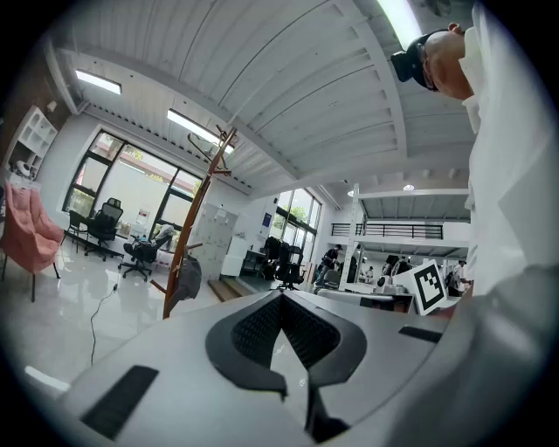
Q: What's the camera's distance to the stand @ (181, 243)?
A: 0.50 meters.
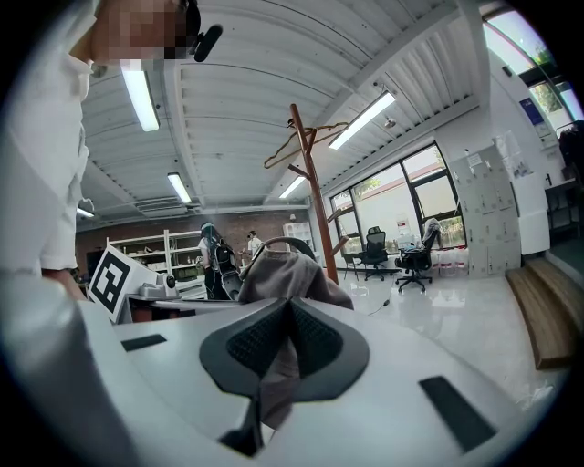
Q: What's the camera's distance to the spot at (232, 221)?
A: 4.09 meters.
